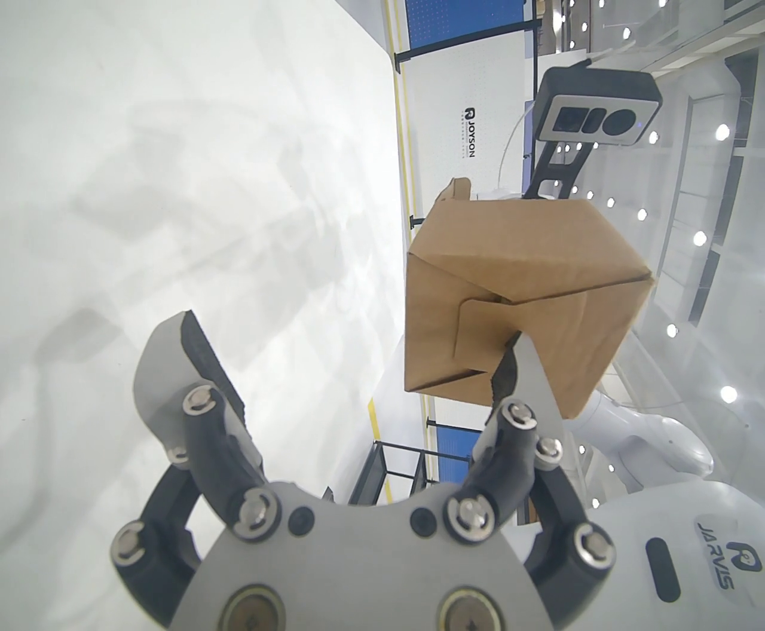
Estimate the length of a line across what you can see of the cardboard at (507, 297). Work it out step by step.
Physical span ≈ 8.3 cm
Edge pixels: (406, 279), (632, 321)
Apparent span = √((632 - 406)² + (321 - 279)²) = 230 px
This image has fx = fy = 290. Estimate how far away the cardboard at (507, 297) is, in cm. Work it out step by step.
Depth = focal length · physical span / apparent span = 290 · 8.3 / 230 = 10.5 cm
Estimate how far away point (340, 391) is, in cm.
42.7
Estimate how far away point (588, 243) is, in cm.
10.5
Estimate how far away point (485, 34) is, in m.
2.115
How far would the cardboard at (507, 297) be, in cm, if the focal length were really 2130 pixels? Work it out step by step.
Depth = focal length · physical span / apparent span = 2130 · 8.3 / 230 = 76.9 cm
